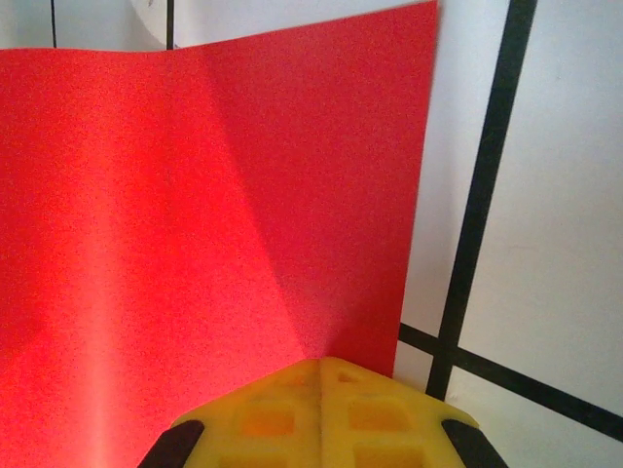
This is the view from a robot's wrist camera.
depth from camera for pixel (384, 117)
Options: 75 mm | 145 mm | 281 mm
75 mm
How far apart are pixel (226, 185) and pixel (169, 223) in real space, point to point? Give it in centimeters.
3.1 cm
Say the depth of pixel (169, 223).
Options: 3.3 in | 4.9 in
4.9 in
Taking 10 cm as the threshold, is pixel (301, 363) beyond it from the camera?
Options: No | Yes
No
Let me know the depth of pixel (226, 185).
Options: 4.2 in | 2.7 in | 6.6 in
4.2 in
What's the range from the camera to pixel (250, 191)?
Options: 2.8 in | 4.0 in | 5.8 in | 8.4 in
4.0 in
